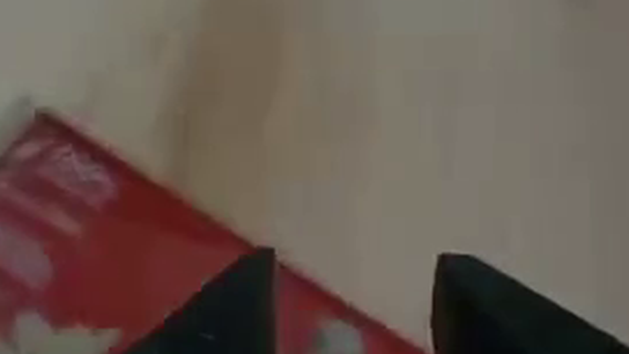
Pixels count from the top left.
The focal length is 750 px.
Depth to the surface at 576,248, please. Measure in inches. Return JSON. Answer: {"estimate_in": 6.7}
I'm trying to figure out how much farther back the surface at 477,5 is than the surface at 269,290. Any idea in inches? Return JSON. Answer: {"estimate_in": 4.1}
Depth estimate for the surface at 17,133, please. Measure in inches. Return JSON. Answer: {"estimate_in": 6.1}
From this vantage point, how far off is the surface at 620,98 in inches? Return JSON. Answer: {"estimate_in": 7.6}
Depth of the surface at 401,126 from the viewer in inches? Return JSON. Answer: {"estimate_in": 6.9}
I'd like to know the distance between the surface at 576,248 and the surface at 317,105. Measure in inches. Return JSON. Answer: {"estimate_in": 2.6}
what is distance of the surface at 317,105 to the camera
Measure in inches. Return JSON. Answer: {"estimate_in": 6.8}
